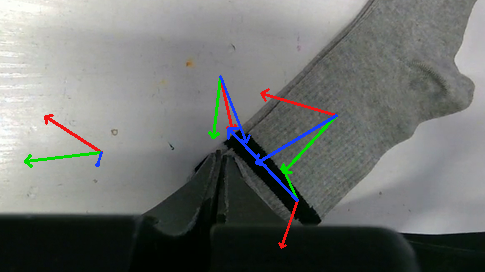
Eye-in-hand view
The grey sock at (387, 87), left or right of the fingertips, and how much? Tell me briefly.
Should be 9.4 cm to the right.

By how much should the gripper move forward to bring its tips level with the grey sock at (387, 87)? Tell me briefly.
About 5.7 cm along the axis.

